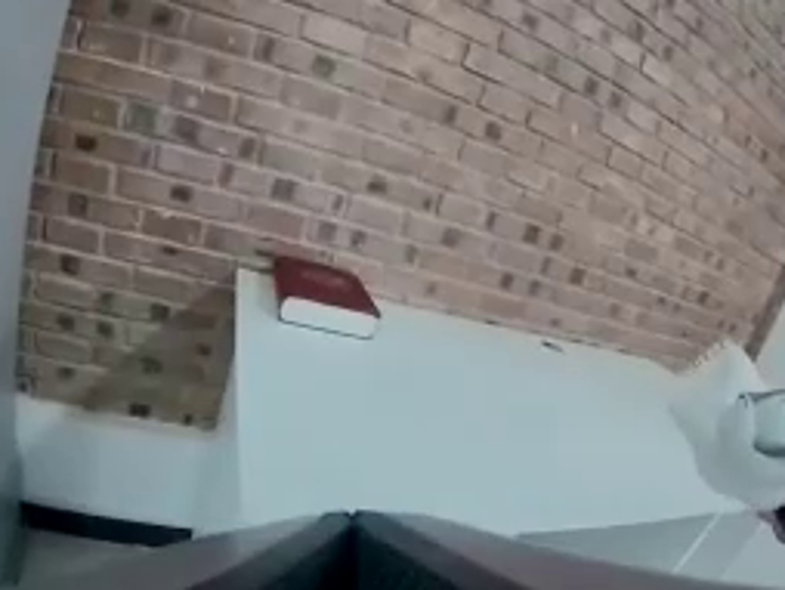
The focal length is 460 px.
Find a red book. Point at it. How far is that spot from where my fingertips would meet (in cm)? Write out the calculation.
Where the fingertips would meet: pixel (382, 502), depth ≈ 11.0 cm
Red book: pixel (313, 295), depth ≈ 73.9 cm
Forward = object depth - fingertip depth = 73.9 - 11.0 = 62.9 cm
Right of the fingertips ≈ -6.7 cm
Down from the fingertips ≈ -4.2 cm
Distance = √(forward² + right² + down²) = √(62.9² + (-6.7)² + (-4.2)²) = 63.4 cm
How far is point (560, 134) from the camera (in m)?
0.942
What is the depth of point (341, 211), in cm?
89.3
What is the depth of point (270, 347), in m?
0.618
